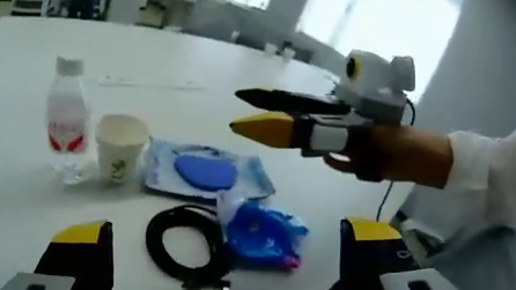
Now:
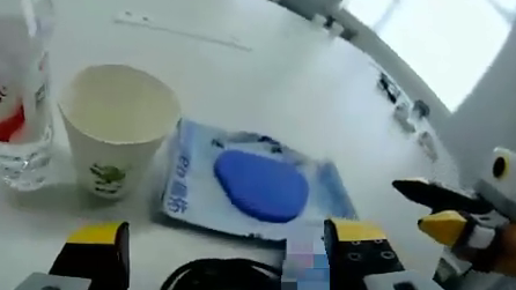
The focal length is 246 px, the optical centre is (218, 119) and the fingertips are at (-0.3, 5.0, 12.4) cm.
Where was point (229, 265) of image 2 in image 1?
[187, 211]
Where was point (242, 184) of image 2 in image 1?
[191, 172]
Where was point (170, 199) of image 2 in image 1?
[149, 179]
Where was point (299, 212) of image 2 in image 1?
[231, 185]
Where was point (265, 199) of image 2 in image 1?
[207, 179]
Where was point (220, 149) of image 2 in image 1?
[176, 155]
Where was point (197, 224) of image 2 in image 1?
[165, 191]
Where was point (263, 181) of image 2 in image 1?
[205, 171]
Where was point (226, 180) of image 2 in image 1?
[181, 171]
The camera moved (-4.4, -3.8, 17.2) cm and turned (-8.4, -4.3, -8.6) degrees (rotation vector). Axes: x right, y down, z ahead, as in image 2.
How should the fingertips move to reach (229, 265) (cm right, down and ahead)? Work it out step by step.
Same point in image 1: (187, 211)
Lens distortion: too large to triangulate
Depth by eye ≈ 15.9 cm
Right of the camera ≈ 0.8 cm
Down from the camera ≈ 10.8 cm
From the fingertips = (right, down, depth) - fingertips = (0.8, 10.8, 15.9) - (-0.3, 5.0, 12.4) = (1.1, 5.8, 3.5) cm
Between the fingers? no
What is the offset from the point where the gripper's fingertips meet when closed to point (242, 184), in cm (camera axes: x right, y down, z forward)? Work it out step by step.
Same point in image 1: (191, 172)
Lens distortion: small
Without the rotation = (191, 172) rotated by (8.4, 4.3, 8.6) degrees = (205, 132)
Parallax in y = 132 - 184 = -52 px
Pixels from centre = 132 - 119 = 13 px
Depth = (focal length × move down - pixels from centre × move ahead) / parallax = (246 × (-3.8) - 13 × 17.2) / (-52) = (-934.8 - 223.6) / (-52) = -1158.4 / (-52) = 22.3 cm
Right of the camera ≈ 2.2 cm
Down from the camera ≈ 6.1 cm
From the fingertips = (right, down, depth) - fingertips = (2.2, 6.1, 22.3) - (-0.3, 5.0, 12.4) = (2.5, 1.1, 9.9) cm
Between the fingers? no
